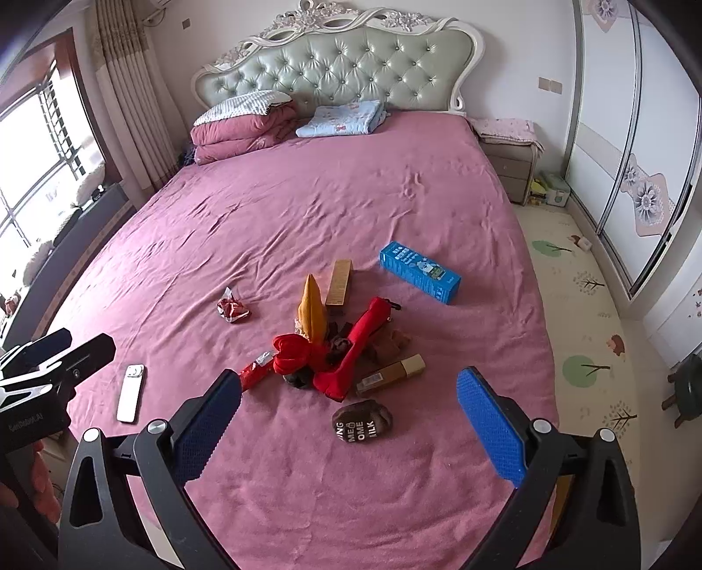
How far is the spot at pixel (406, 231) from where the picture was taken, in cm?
~66.5 cm.

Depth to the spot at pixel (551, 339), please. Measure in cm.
~91.8 cm.

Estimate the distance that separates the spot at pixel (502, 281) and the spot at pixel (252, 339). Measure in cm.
~54.9 cm.

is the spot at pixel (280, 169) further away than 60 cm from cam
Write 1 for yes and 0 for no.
1

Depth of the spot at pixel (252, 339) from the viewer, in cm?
~52.6 cm.

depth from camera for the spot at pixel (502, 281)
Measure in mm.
~526 mm.

